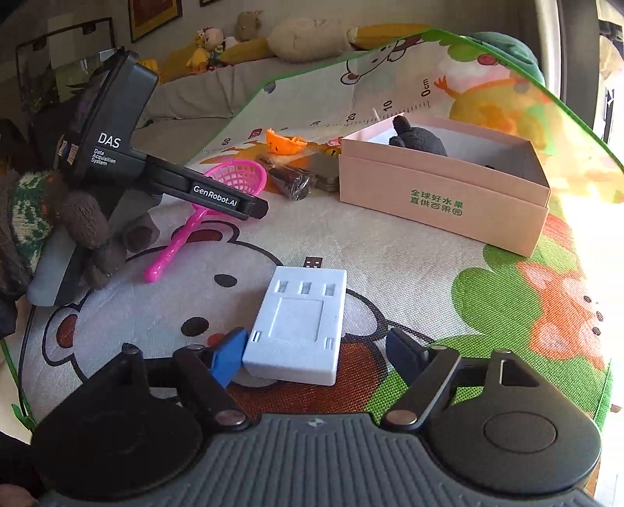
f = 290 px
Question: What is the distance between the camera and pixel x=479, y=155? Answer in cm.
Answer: The depth is 34.6 cm.

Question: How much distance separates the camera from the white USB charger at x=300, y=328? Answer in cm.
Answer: 13.7 cm from the camera.

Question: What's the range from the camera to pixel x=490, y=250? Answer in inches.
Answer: Its depth is about 8.8 in.

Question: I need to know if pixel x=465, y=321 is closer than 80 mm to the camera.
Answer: Nope.

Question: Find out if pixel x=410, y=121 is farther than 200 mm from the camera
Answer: Yep.

